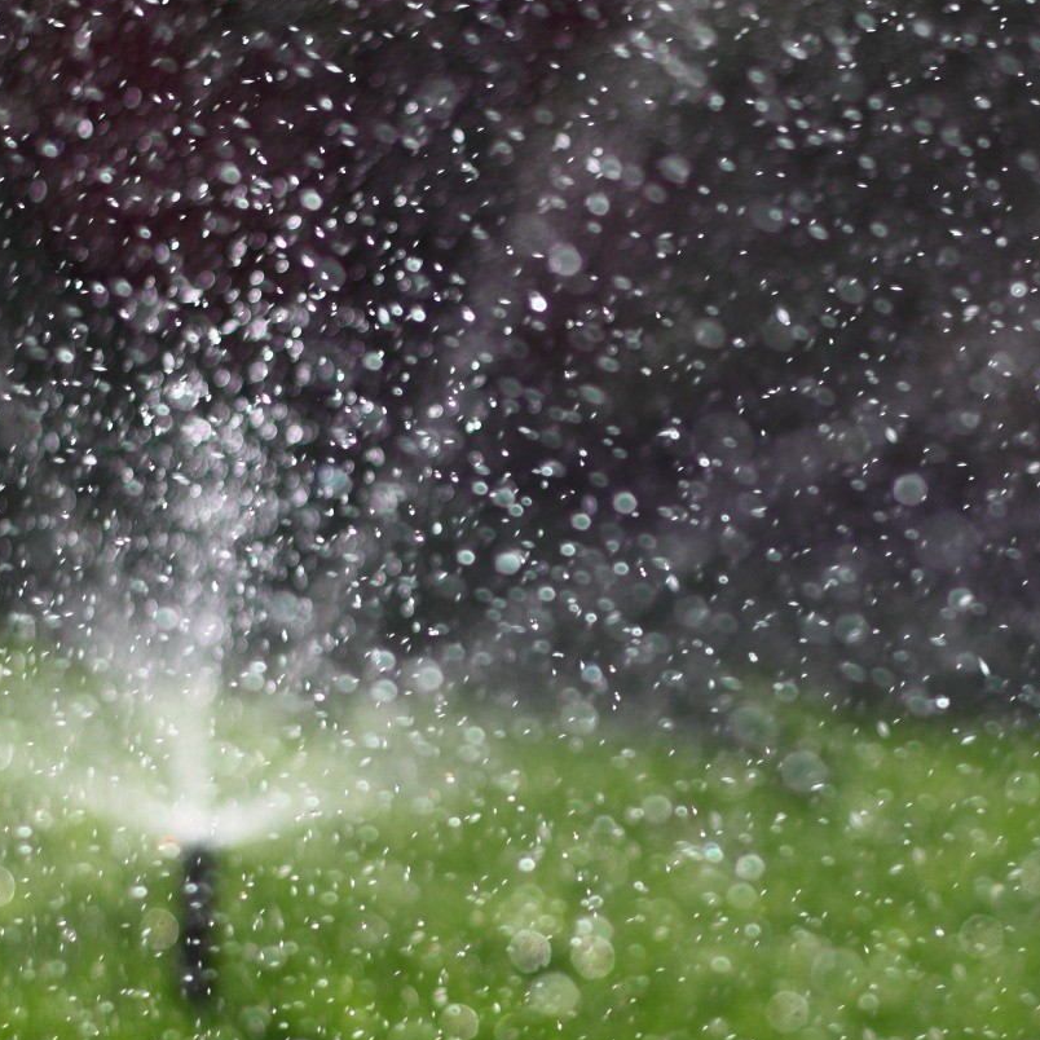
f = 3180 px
Find the depth of the sprinkler nozzle at (195,925).
1. 1.7 metres
2. 1.2 metres
-> 1.
